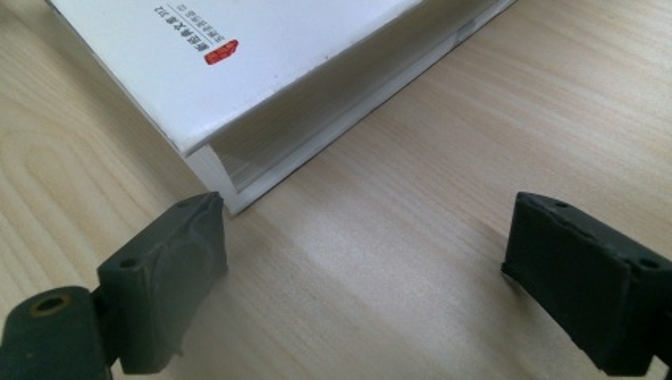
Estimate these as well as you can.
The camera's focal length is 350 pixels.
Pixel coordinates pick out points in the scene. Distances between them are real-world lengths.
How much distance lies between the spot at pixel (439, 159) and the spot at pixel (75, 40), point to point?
around 160 millimetres
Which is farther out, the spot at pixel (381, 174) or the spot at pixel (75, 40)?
the spot at pixel (75, 40)
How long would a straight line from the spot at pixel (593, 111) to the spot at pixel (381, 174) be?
around 88 millimetres
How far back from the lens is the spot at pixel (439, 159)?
around 120 millimetres
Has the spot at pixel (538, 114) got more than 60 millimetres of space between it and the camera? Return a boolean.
true
